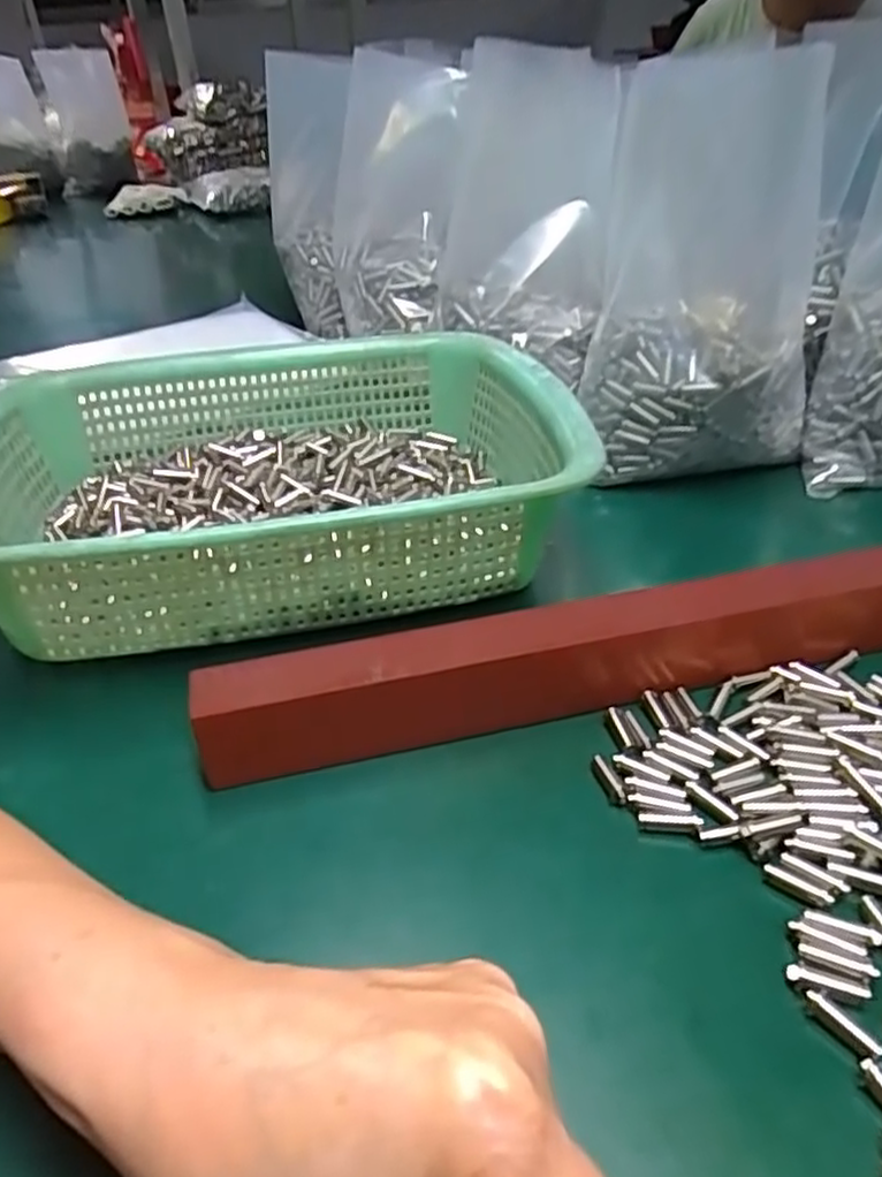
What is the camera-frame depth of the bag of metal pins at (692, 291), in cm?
44.8
